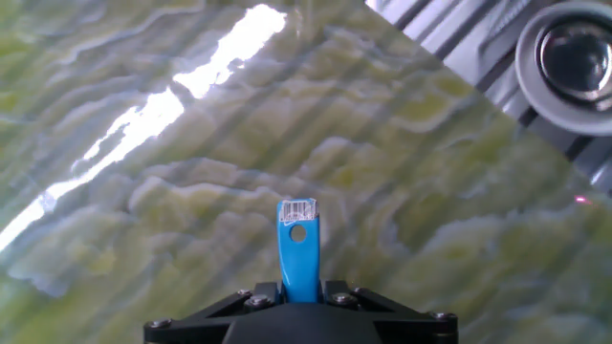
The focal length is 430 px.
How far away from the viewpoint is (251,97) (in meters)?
0.33

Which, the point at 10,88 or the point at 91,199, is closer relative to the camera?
the point at 91,199

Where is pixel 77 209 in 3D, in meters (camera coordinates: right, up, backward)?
(-0.167, -0.030, -0.314)

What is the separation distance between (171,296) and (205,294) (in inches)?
0.90

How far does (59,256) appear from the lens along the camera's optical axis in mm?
305

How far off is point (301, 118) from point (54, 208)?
191 mm

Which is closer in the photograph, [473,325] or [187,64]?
[473,325]

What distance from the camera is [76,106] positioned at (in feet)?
1.09

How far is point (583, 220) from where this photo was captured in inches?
11.72

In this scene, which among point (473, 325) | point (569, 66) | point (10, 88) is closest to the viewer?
point (473, 325)

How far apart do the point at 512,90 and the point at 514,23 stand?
5.6 centimetres

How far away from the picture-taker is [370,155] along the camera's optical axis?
0.32m

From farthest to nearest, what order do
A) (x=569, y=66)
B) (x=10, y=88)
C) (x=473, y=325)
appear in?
(x=10, y=88)
(x=569, y=66)
(x=473, y=325)

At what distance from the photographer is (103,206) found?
31.3cm

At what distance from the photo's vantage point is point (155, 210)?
1.021 ft

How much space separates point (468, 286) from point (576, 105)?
0.481ft

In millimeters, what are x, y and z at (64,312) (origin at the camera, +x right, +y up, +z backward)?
(-166, -99, -296)

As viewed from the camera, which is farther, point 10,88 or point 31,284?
point 10,88

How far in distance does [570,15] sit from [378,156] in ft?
0.56

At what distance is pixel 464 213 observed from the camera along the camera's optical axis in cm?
30.2

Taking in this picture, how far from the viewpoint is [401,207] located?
30.4 cm

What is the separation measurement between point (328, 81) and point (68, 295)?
23.9cm

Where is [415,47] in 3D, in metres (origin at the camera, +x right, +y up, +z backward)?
(0.082, 0.093, -0.334)
